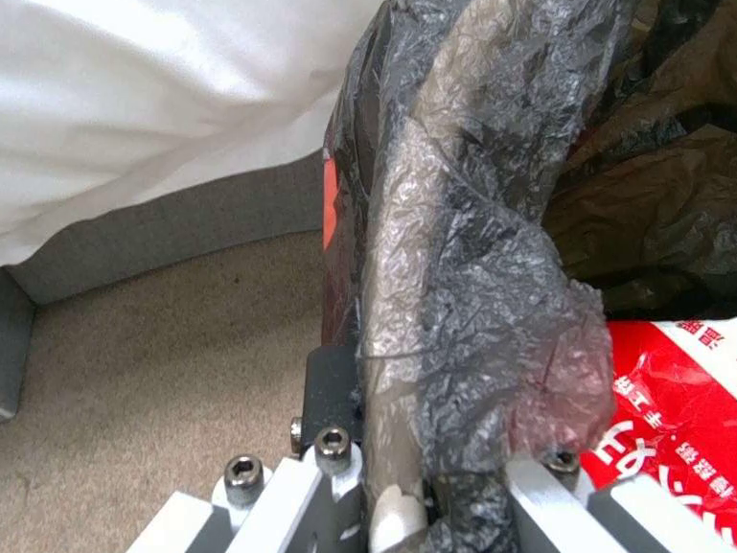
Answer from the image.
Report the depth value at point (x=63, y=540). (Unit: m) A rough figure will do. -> 0.42 meters.
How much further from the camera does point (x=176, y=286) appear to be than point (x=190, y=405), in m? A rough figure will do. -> 0.08 meters.
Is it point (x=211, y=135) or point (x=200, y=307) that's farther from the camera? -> Point (x=200, y=307).
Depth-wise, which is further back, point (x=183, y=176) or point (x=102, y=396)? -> Point (x=102, y=396).
